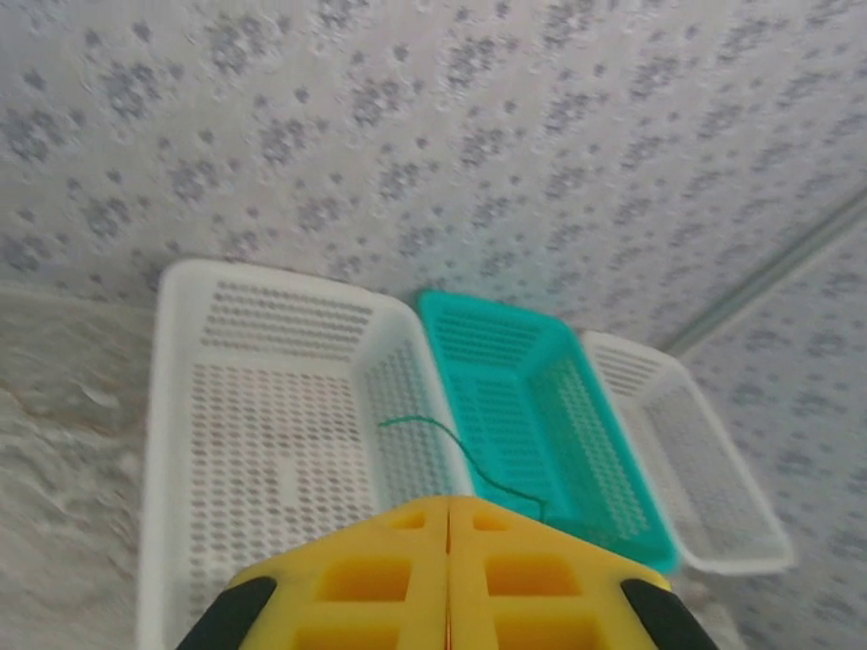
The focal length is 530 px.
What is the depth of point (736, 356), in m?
0.841
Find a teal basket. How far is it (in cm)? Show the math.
Pixel: (534, 416)
Opposite edges: (479, 464), (609, 404)
Apparent size = sqrt((609 - 479)^2 + (464 - 404)^2) = 143 px
Physical size ≈ 18.8 cm
Depth = focal length * physical size / apparent size = 530 * 18.8 / 143 = 69.7 cm
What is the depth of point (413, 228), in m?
0.576
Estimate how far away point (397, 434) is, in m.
0.557
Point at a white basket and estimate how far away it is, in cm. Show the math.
Pixel: (726, 527)
Opposite edges: (619, 337), (749, 573)
Apparent size = sqrt((749 - 619)^2 + (573 - 337)^2) = 269 px
Physical size ≈ 35.8 cm
Depth = focal length * physical size / apparent size = 530 * 35.8 / 269 = 70.5 cm
